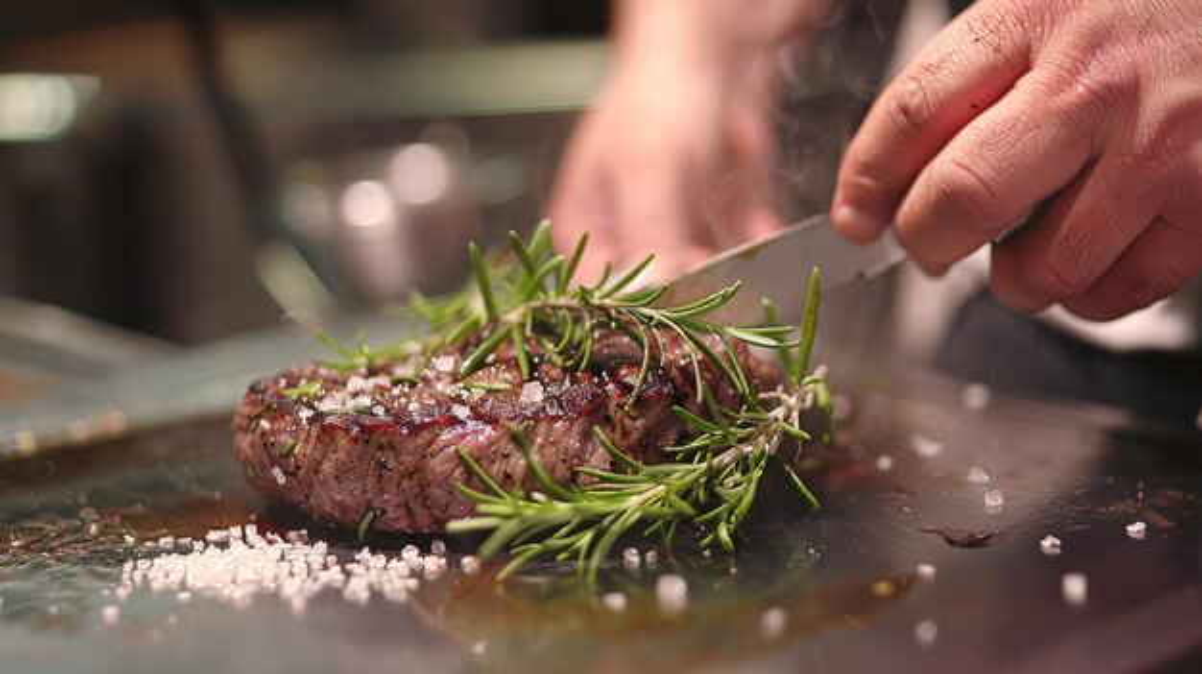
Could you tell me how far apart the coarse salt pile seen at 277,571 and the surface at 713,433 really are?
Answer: Just about 9.8 cm.
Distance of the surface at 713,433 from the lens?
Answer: Approximately 42.4 cm.
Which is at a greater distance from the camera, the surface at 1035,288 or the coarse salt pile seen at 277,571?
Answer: The surface at 1035,288 sits farther back.
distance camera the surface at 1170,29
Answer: Roughly 43.3 cm.
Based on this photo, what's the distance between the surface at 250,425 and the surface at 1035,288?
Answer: Estimated: 19.3 cm.
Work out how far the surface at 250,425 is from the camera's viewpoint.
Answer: Somewhere near 45.7 cm.
